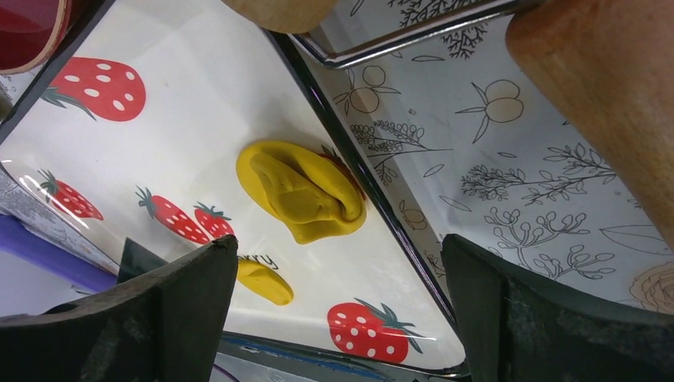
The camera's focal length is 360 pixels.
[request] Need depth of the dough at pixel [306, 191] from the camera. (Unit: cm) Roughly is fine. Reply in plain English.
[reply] The camera sees the dough at pixel [306, 191] at a depth of 15 centimeters.
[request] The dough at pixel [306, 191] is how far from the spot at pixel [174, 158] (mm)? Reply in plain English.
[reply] Measured point to point, the spot at pixel [174, 158] and the dough at pixel [306, 191] are 103 millimeters apart.
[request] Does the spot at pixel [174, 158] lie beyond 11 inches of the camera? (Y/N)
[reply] N
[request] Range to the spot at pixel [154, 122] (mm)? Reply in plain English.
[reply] The distance from the camera to the spot at pixel [154, 122] is 194 millimeters.
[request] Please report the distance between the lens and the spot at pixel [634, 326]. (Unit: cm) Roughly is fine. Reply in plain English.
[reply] Relative to the camera, the spot at pixel [634, 326] sits at a depth of 5 centimeters.
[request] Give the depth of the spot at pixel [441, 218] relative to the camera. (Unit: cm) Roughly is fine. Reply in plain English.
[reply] In camera coordinates, the spot at pixel [441, 218] has a depth of 16 centimeters.
